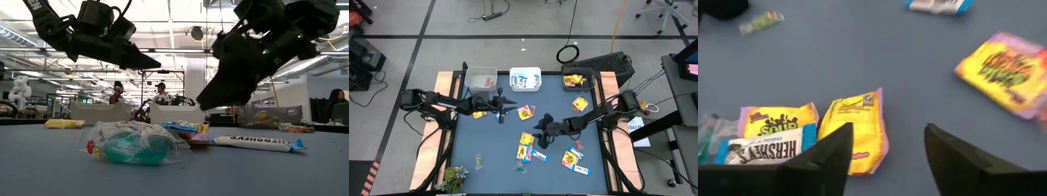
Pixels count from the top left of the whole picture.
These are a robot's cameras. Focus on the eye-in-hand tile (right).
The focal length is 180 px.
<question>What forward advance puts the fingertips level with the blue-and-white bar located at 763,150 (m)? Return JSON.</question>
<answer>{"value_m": 0.034}</answer>
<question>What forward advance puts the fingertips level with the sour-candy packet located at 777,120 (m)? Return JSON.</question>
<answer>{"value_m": 0.061}</answer>
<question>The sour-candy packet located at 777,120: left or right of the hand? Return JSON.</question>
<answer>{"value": "left"}</answer>
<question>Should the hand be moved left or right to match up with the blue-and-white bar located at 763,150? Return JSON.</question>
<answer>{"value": "left"}</answer>
